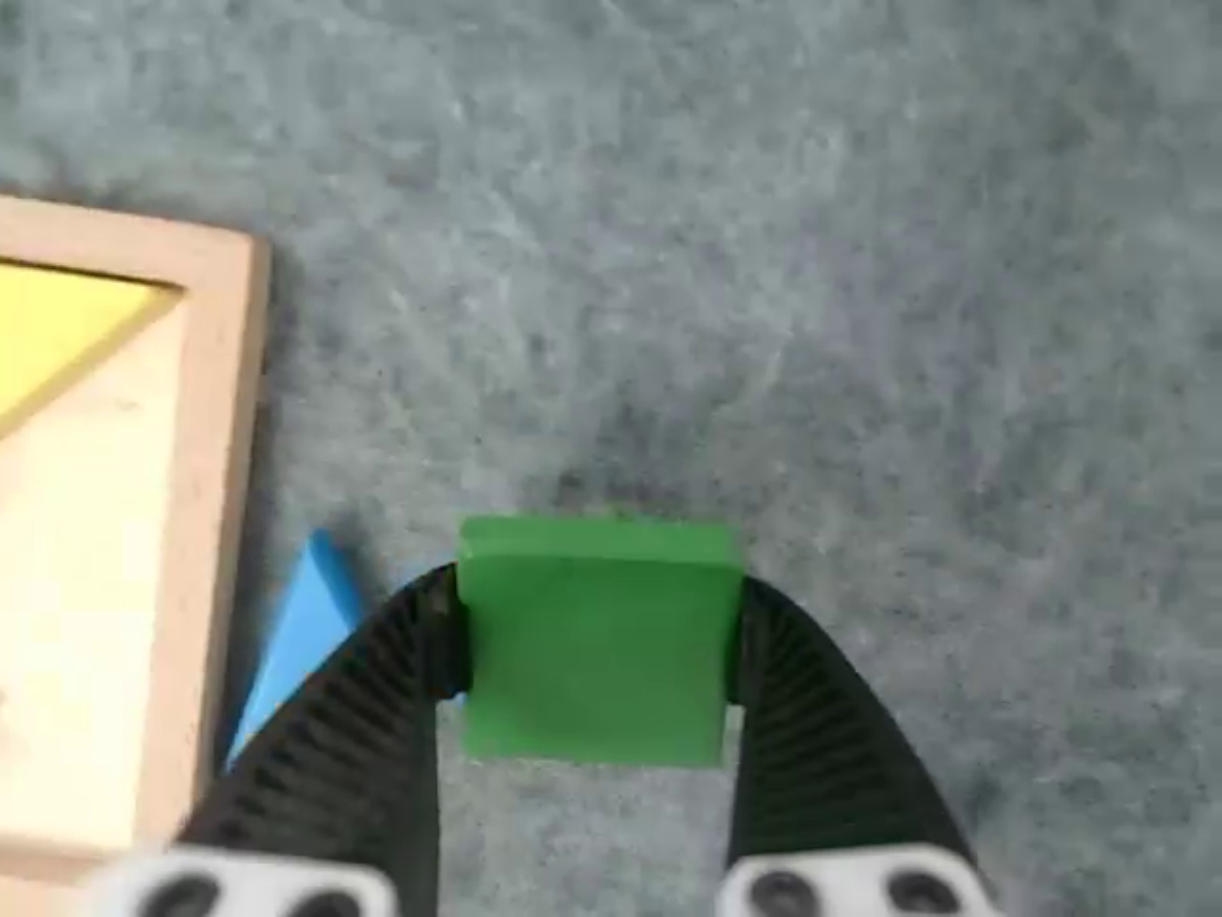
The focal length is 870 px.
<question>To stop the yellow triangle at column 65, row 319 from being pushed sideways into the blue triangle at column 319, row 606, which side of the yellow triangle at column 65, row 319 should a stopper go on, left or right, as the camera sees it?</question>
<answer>right</answer>
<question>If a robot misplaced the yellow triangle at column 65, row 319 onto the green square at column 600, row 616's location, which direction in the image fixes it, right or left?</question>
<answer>left</answer>
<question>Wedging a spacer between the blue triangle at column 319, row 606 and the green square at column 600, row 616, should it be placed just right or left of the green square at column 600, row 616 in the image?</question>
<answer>left</answer>
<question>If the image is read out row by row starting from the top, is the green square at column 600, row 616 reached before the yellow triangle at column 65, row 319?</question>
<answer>no</answer>
